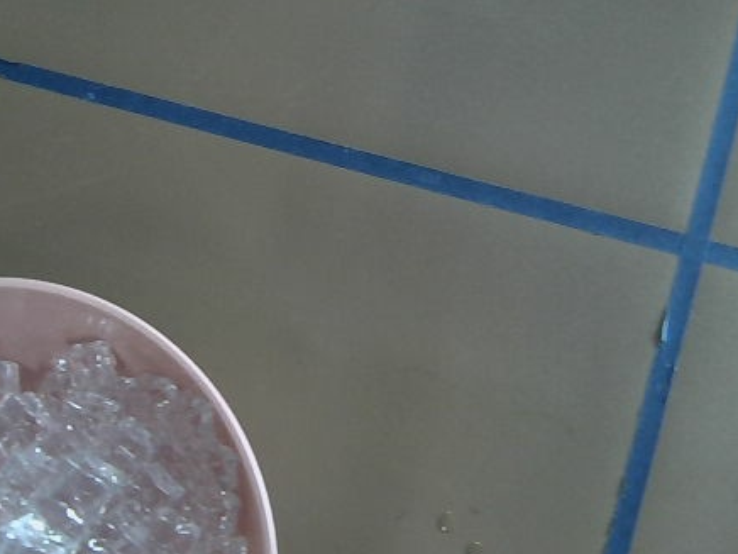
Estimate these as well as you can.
From where the picture was taken, pixel (195, 421) is about 315 mm away.
Pixel (630, 192) has a depth from the camera of 363 mm.
Of pixel (26, 321) and pixel (38, 46), the more distant from the viewpoint is pixel (38, 46).
The camera sees pixel (424, 376) at a depth of 356 mm.
Pixel (158, 307) has a depth from the camera of 364 mm.
